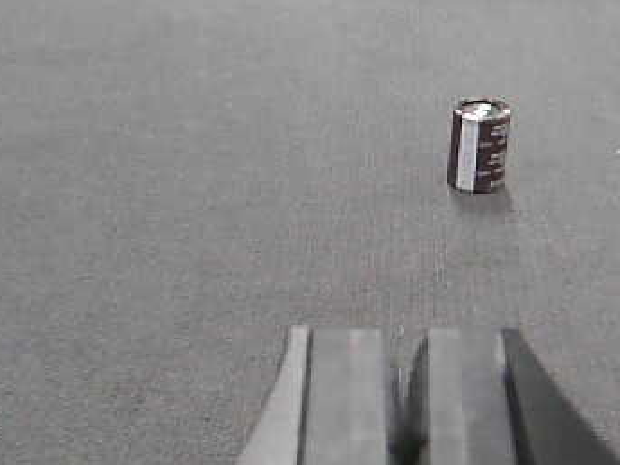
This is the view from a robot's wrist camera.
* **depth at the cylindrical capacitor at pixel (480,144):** 44.0 centimeters.
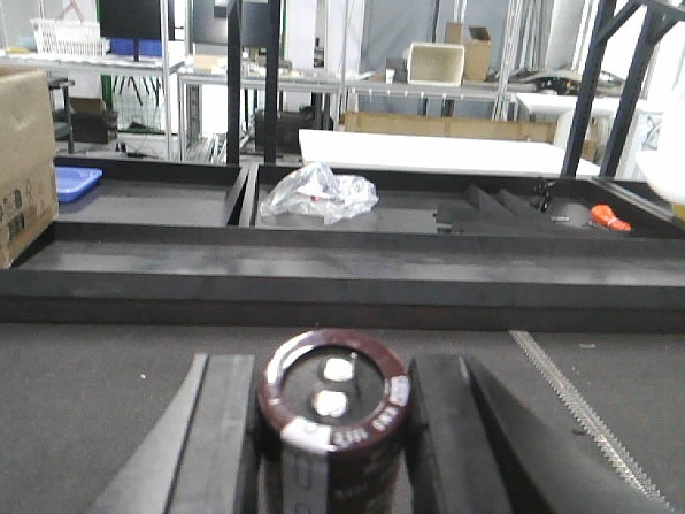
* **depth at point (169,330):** 75.2 centimeters.
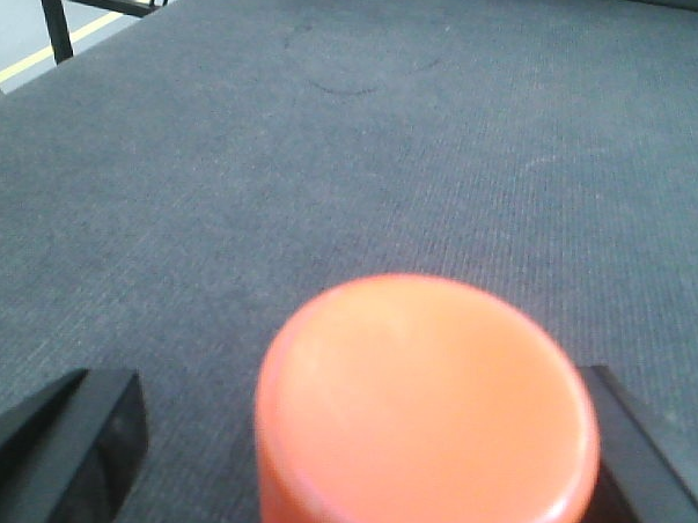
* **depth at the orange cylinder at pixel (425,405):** 7.4 centimeters.
